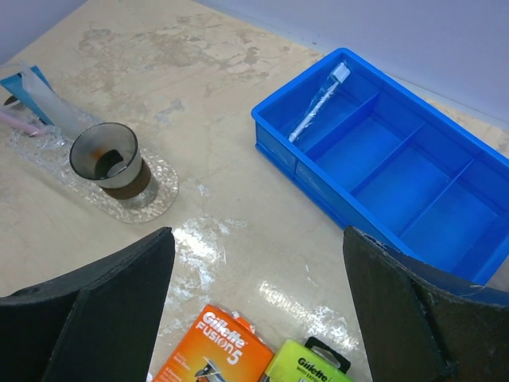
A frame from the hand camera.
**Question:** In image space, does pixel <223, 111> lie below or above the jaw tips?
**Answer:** above

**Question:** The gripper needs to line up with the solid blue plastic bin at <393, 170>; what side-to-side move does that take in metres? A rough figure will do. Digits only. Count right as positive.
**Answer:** 0.21

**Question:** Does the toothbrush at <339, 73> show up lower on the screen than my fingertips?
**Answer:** no

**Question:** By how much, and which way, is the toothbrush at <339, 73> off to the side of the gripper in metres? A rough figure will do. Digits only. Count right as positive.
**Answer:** 0.12

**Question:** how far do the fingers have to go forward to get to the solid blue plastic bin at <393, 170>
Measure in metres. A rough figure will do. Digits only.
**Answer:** 0.26

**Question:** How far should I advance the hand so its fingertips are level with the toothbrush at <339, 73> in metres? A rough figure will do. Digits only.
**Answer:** 0.37

